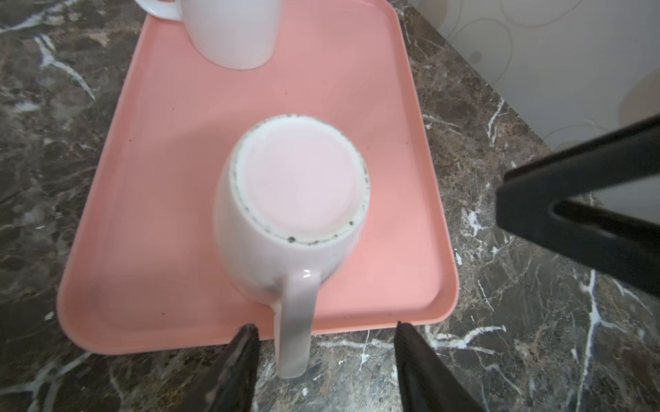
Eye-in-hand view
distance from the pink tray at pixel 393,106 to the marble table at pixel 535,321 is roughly 25 centimeters
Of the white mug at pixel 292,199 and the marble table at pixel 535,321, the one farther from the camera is the marble table.
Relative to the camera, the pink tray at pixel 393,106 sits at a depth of 26 centimeters.
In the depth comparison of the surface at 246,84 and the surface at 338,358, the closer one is the surface at 338,358.
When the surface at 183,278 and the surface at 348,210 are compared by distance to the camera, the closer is the surface at 348,210.
